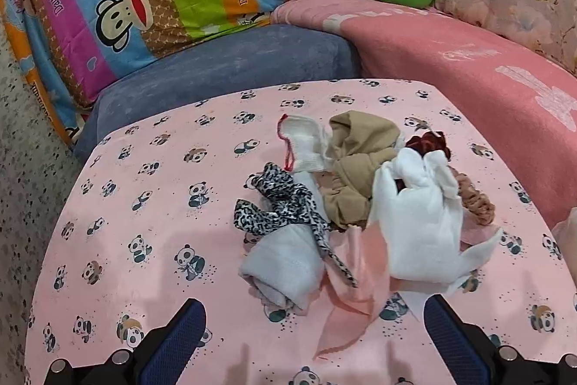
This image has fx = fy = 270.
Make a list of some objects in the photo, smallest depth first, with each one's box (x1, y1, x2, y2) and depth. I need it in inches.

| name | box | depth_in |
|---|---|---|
| white cloth | [239, 172, 326, 310] | 6.7 |
| white cloth | [369, 148, 502, 293] | 7.2 |
| brown scrunchie | [449, 167, 495, 225] | 7.3 |
| leopard print scrunchie | [233, 162, 357, 287] | 7.9 |
| white cloth | [278, 115, 333, 172] | 9.1 |
| blue cushion | [74, 25, 360, 162] | 21.9 |

